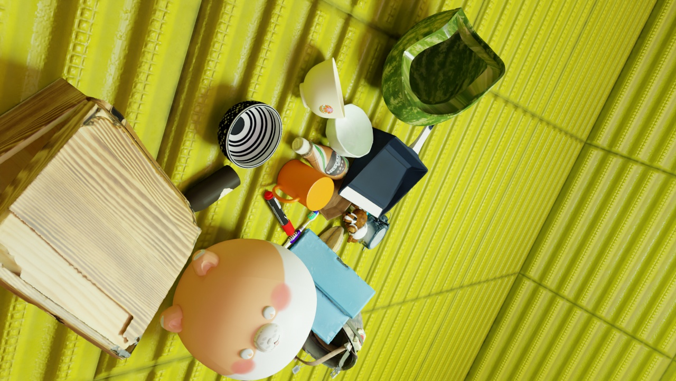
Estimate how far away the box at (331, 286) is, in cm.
115.8
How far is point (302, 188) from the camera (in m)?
0.976
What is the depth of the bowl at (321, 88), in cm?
94.8
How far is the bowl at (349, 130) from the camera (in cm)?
106.0
